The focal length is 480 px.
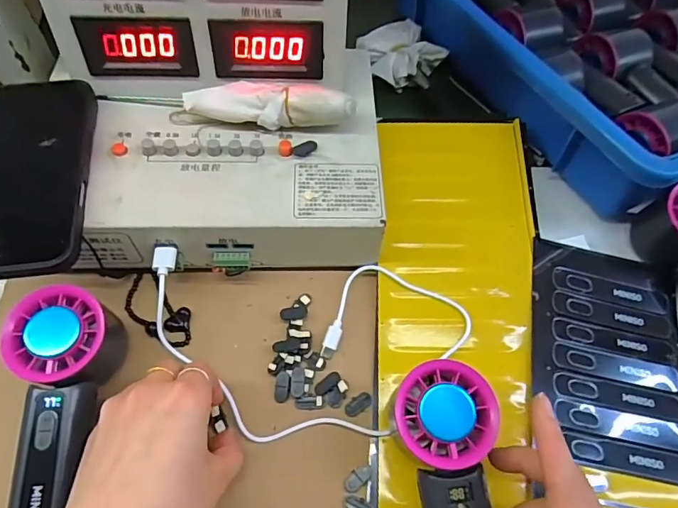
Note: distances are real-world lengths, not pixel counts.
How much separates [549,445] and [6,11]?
0.437 metres

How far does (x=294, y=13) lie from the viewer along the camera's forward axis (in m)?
0.326

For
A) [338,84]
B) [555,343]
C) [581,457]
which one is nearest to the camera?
[581,457]

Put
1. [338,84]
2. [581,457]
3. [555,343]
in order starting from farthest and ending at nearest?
[338,84] > [555,343] > [581,457]

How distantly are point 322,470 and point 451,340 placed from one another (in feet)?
0.389

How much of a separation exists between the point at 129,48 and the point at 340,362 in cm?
26.6

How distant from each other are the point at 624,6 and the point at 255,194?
418 millimetres

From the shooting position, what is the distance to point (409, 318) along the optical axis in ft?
1.120

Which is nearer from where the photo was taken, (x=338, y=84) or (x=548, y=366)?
(x=548, y=366)

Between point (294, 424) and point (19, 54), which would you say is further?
point (19, 54)

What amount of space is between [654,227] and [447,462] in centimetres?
24.1

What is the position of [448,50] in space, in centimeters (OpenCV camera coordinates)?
(10.8, -20.1, 47.8)

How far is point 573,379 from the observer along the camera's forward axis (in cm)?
32.7

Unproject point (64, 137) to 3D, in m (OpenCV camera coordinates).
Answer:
(-0.201, -0.085, 0.353)

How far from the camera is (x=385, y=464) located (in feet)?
1.007

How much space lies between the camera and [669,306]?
36.1 cm

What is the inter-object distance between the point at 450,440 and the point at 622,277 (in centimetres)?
20.1

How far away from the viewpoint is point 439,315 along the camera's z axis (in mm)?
338

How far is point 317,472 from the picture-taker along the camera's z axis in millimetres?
304

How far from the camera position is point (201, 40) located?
0.337 metres

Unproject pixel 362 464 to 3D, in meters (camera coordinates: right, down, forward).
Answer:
(0.015, 0.134, 0.307)

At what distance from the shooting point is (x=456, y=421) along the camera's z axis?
266mm

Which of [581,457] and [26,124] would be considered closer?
[581,457]
